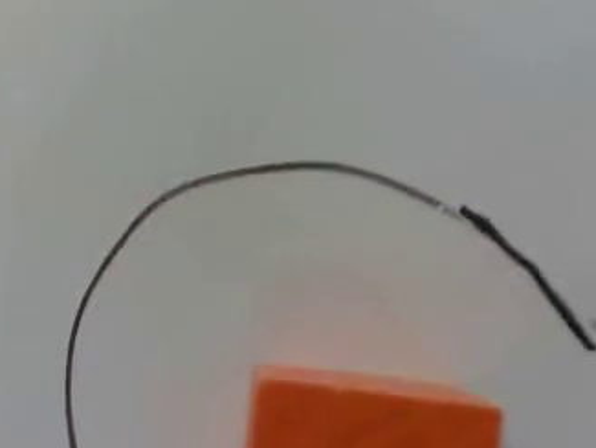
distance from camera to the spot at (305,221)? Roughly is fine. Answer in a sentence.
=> The depth is 11 in.
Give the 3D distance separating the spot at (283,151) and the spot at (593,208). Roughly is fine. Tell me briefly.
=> Approximately 3 in.
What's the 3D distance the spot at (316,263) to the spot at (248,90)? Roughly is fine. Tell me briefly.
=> About 2 in apart.
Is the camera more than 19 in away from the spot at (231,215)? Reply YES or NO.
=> NO
